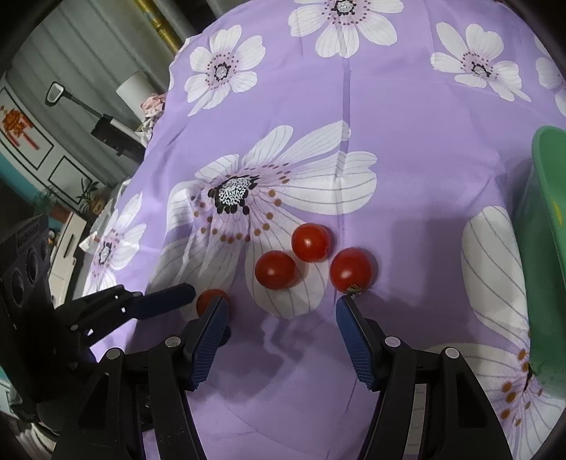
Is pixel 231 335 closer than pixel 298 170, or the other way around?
pixel 231 335

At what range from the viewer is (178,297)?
6.11 inches

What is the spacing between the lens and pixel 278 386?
12.4cm

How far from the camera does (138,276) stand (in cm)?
23.5

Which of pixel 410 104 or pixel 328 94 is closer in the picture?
pixel 410 104

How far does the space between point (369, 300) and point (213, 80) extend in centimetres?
58.4

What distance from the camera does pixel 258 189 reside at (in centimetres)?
17.6

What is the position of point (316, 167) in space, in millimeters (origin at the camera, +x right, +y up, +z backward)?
(28, 62, -169)

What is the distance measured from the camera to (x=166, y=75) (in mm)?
770

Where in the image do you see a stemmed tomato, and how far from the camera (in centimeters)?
(351, 270), 12.5 centimeters

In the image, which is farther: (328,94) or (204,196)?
(328,94)

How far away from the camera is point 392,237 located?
13.2cm

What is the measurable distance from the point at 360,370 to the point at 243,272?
12.6 centimetres

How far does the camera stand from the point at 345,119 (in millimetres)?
216

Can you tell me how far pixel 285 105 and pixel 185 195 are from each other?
0.207 meters

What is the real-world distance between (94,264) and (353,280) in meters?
0.450

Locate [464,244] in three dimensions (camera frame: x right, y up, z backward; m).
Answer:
(0.112, -0.001, -0.099)

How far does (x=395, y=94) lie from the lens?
213 mm
